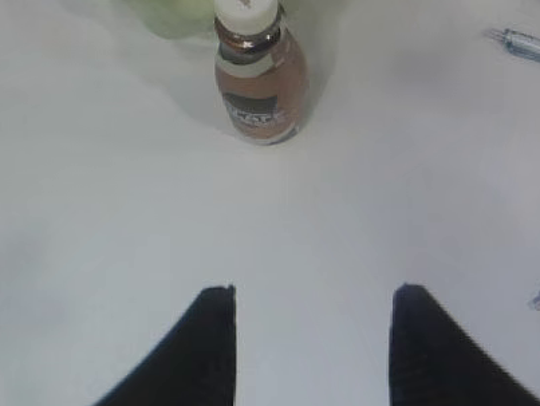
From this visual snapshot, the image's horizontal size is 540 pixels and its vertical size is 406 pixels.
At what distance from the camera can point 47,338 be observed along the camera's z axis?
0.453 meters

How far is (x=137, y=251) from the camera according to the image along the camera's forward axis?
46.0cm

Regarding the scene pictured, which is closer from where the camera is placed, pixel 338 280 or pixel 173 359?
pixel 173 359

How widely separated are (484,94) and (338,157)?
11.5cm

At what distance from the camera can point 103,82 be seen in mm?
491

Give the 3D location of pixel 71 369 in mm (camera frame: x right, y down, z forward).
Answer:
(-129, 108, 447)

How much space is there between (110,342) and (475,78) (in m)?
0.311

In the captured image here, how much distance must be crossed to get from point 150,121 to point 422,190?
20.1 centimetres

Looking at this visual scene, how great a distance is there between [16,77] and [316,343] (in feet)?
0.965

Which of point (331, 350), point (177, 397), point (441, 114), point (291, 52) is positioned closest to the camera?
point (177, 397)

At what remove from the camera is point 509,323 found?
42.7 centimetres

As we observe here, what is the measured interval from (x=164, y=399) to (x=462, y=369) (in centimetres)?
3.9

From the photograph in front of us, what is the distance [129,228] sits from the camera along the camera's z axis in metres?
0.464

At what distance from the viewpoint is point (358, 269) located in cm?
44.3

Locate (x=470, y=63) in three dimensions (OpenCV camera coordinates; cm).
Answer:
(14.6, -10.1, 47.0)

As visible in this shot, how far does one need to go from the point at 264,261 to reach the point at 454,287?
12.7cm

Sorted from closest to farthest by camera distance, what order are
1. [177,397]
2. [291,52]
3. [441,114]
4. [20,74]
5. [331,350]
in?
[177,397] < [291,52] < [331,350] < [441,114] < [20,74]

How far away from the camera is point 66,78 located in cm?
49.5

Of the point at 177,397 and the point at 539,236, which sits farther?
the point at 539,236

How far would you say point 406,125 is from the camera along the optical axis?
1.519ft

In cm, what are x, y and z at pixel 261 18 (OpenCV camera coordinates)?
(-0.4, -9.1, 32.1)

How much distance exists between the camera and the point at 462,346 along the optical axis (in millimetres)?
96
